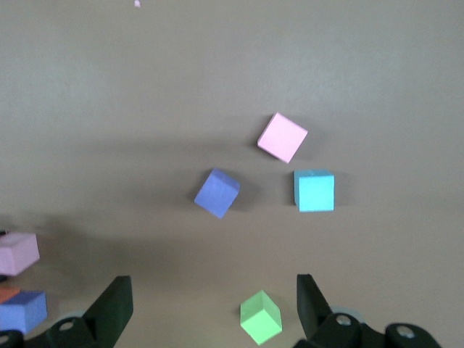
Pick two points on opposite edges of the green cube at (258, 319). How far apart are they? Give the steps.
Actual span ≈ 8.2 cm
Edges: (244, 329), (277, 306)
Apparent span = √((277 − 244)² + (329 − 306)²) = 40 px
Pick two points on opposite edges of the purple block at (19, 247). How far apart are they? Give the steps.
Actual span ≈ 8.3 cm
Edges: (19, 233), (19, 272)
Apparent span = 272 − 233 = 39 px
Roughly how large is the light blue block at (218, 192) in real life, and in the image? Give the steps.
Actual span ≈ 7.4 cm
Edges: (207, 210), (228, 176)
Apparent span = √((228 − 207)² + (210 − 176)²) = 40 px
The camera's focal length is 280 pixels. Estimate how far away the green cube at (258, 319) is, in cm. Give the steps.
Distance = focal length × actual span ÷ apparent span = 280 × 8.2 ÷ 40 = 57.4 cm
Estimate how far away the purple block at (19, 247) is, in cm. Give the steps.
Distance = focal length × actual span ÷ apparent span = 280 × 8.3 ÷ 39 = 59.6 cm
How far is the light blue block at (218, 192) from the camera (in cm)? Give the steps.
Distance = focal length × actual span ÷ apparent span = 280 × 7.4 ÷ 40 = 51.8 cm
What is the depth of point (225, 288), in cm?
59.5
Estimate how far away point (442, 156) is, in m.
0.50
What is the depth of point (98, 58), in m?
0.51
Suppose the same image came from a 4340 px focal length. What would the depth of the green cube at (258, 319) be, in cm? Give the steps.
Distance = focal length × actual span ÷ apparent span = 4340 × 8.2 ÷ 40 = 889.7 cm
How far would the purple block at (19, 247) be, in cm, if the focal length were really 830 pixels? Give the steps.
Distance = focal length × actual span ÷ apparent span = 830 × 8.3 ÷ 39 = 176.6 cm
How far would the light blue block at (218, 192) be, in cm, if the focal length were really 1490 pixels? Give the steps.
Distance = focal length × actual span ÷ apparent span = 1490 × 7.4 ÷ 40 = 275.6 cm
